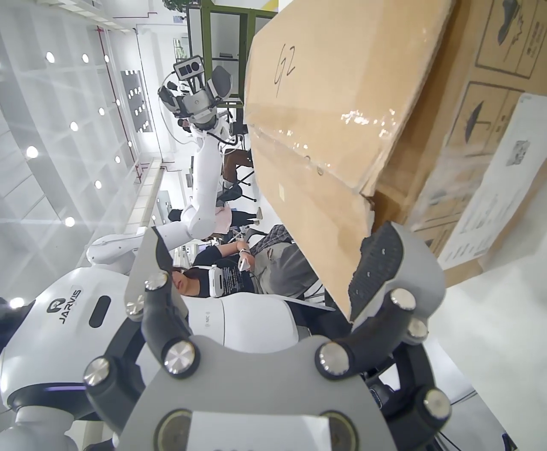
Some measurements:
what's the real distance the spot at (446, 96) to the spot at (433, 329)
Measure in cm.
31.1 cm
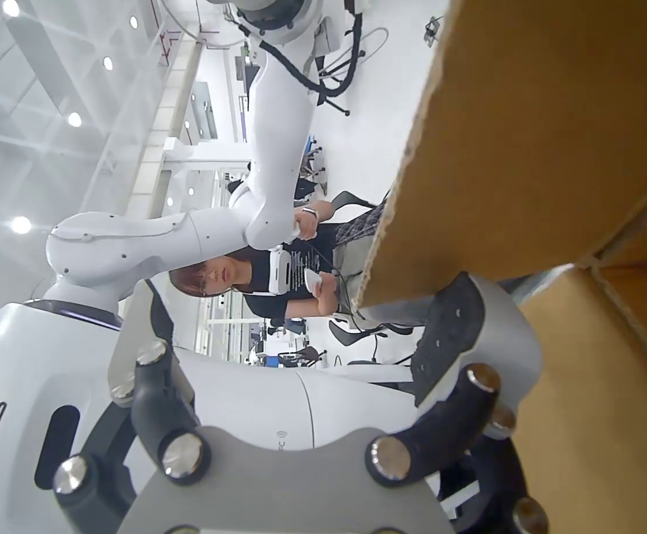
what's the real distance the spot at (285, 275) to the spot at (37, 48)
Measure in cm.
452.1 cm
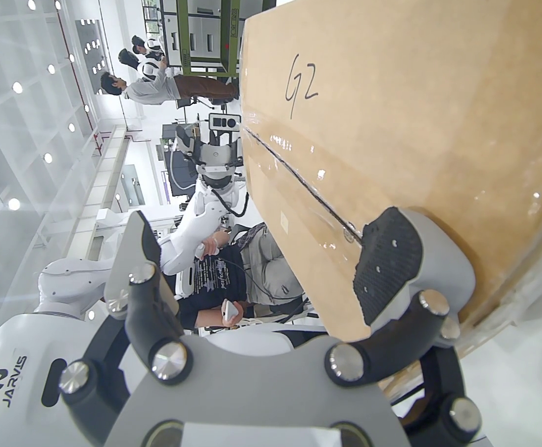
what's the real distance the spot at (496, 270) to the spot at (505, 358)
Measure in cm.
23.9 cm
